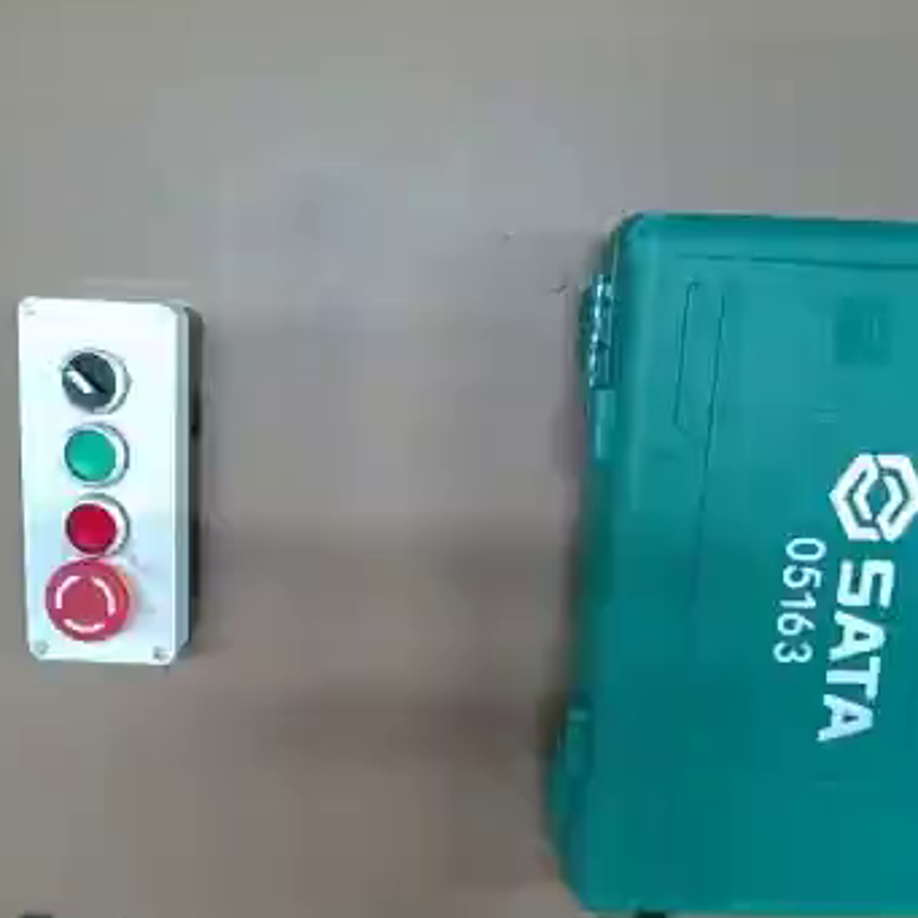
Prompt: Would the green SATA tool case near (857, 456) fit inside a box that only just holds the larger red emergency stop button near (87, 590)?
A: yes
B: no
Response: B

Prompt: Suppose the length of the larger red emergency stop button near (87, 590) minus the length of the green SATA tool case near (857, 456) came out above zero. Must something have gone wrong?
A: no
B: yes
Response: B

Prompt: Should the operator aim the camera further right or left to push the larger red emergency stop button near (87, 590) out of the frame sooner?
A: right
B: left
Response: A

